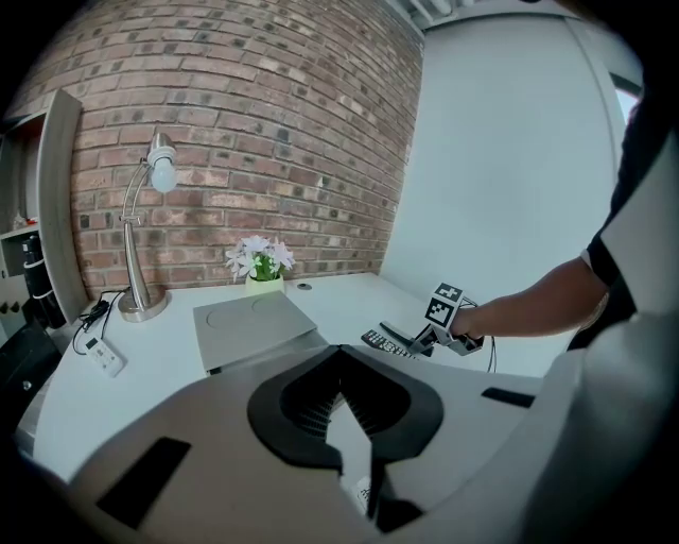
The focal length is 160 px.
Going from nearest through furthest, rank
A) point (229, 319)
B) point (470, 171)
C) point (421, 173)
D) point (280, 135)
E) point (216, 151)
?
point (229, 319), point (216, 151), point (280, 135), point (470, 171), point (421, 173)

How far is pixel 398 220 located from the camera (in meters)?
0.893

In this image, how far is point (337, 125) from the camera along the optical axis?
1.616 feet

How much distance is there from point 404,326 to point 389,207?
64.3 centimetres

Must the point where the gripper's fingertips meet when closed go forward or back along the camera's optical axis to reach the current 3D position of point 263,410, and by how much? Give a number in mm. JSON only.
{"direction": "back", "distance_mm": 67}

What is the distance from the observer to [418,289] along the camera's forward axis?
822 mm

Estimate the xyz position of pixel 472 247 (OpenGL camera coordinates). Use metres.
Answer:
(0.614, 0.103, -0.595)

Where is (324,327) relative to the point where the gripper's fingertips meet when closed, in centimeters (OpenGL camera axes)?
(-4.3, -10.6, -31.6)

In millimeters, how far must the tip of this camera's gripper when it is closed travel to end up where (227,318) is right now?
319

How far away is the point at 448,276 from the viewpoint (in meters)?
0.695

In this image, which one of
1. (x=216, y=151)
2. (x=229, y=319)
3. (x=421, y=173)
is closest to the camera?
(x=229, y=319)

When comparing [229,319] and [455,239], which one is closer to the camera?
[229,319]

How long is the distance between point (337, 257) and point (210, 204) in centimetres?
54.8

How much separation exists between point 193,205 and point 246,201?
0.524 feet

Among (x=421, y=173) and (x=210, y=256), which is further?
(x=421, y=173)

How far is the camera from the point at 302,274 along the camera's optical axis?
0.677 metres

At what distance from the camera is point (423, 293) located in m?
0.797

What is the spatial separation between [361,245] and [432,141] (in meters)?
0.715

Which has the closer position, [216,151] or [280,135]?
[216,151]

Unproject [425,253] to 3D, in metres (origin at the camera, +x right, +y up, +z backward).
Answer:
(0.471, 0.086, -0.781)

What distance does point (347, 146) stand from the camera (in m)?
0.552

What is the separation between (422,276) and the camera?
2.629 feet

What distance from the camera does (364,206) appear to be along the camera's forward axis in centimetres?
73.2

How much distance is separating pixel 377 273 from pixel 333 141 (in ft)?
2.494

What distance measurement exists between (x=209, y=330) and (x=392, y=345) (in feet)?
1.386

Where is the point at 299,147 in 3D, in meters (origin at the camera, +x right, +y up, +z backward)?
(-0.125, 0.415, -0.459)

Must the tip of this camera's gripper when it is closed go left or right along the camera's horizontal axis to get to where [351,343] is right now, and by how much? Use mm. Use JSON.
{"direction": "right", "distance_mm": 30}
